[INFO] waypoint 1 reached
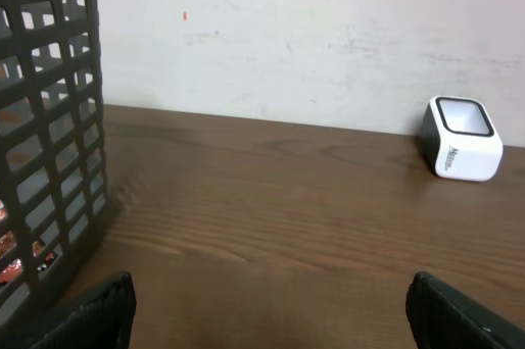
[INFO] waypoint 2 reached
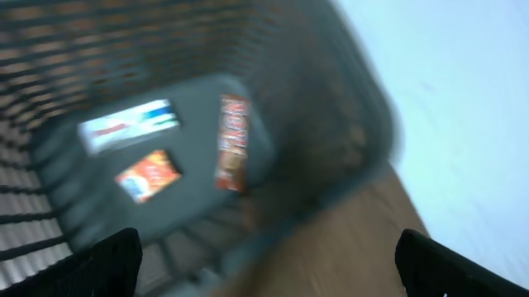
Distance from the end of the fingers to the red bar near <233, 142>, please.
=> 39.0 cm.
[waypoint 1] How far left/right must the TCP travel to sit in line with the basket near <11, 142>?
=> Left: 13.5 cm.
